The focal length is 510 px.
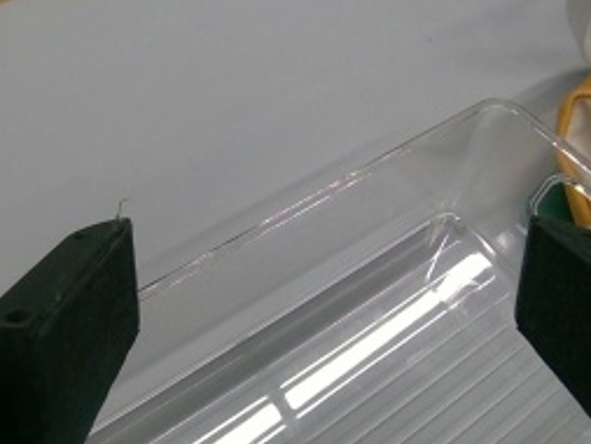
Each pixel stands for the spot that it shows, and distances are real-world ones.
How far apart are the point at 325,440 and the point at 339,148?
0.152 meters

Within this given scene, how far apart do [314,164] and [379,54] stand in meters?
0.102

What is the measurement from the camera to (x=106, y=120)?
0.953ft

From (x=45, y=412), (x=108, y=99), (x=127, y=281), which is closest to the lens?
(x=45, y=412)

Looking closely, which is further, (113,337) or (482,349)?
(482,349)

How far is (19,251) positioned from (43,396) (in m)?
0.205

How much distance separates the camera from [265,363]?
0.214 metres

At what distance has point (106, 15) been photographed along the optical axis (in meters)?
0.345

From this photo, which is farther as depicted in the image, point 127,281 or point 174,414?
point 174,414

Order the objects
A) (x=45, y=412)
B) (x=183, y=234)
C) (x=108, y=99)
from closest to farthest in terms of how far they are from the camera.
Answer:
(x=45, y=412) → (x=183, y=234) → (x=108, y=99)

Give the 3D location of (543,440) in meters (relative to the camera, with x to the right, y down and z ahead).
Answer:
(0.096, 0.085, 0.200)

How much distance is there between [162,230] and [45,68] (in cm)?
15.2

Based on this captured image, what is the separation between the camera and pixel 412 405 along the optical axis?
207 millimetres

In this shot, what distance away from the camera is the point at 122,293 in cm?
8.9

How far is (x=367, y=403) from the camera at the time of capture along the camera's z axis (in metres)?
0.206

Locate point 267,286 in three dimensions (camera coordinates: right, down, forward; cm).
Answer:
(-1.3, 3.0, 23.4)

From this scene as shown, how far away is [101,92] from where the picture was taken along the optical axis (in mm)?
303

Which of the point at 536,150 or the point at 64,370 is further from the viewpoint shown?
the point at 536,150

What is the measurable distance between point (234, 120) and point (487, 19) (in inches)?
7.60

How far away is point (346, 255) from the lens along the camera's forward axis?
24.4 centimetres

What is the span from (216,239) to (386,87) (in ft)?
0.476

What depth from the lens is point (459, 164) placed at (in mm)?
268

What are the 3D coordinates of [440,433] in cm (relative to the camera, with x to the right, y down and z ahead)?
(5.6, 8.3, 20.1)
